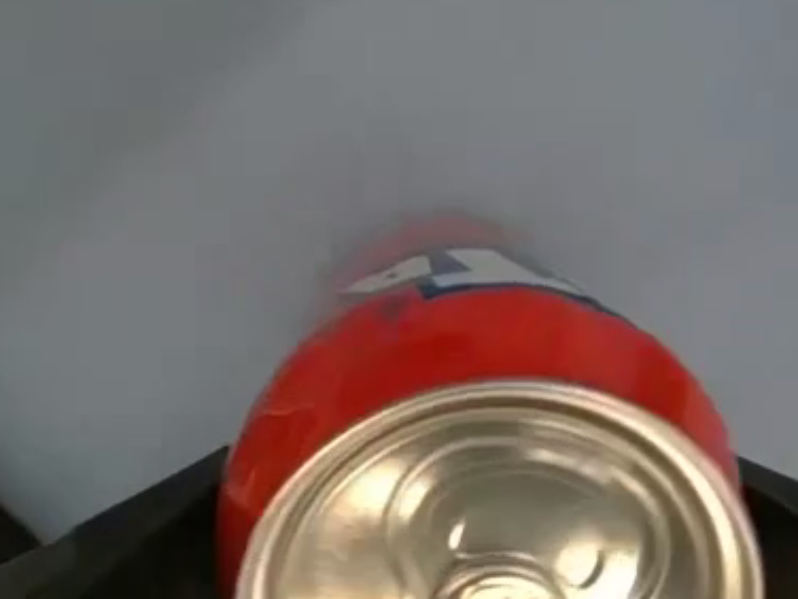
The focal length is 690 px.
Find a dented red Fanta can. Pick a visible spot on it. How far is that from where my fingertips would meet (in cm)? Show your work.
Where the fingertips would meet: at (469, 481), depth ≈ 11.0 cm
Dented red Fanta can: at (491, 570), depth ≈ 7.5 cm
Forward = object depth - fingertip depth = 7.5 - 11.0 = -3.5 cm
Right of the fingertips ≈ -0.1 cm
Down from the fingertips ≈ 0.4 cm
Straight-line distance = √(forward² + right² + down²) = √((-3.5)² + (-0.1)² + 0.4²) = 3.5 cm
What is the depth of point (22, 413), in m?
0.171
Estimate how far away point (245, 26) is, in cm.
15.2
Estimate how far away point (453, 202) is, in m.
0.166
